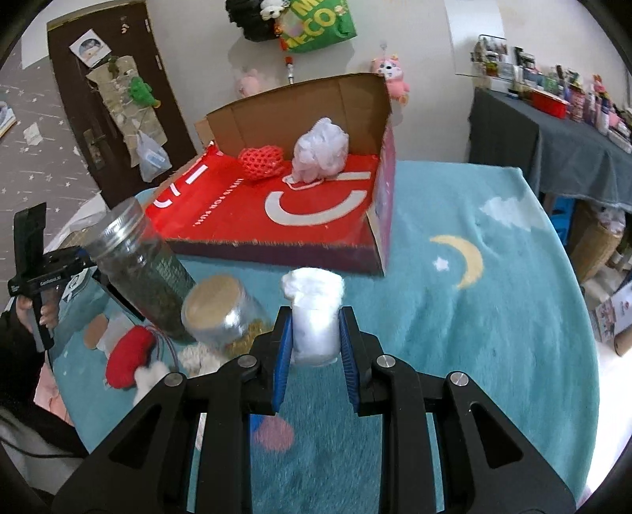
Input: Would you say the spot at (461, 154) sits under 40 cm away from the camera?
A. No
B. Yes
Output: A.
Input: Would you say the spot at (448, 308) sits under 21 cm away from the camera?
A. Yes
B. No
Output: A.
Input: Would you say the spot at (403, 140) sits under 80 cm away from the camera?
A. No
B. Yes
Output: A.
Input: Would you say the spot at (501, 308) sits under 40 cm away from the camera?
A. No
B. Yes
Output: B.
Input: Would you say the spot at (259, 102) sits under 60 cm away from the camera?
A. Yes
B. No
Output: A.
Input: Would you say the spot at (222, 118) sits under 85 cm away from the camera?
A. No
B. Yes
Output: B.
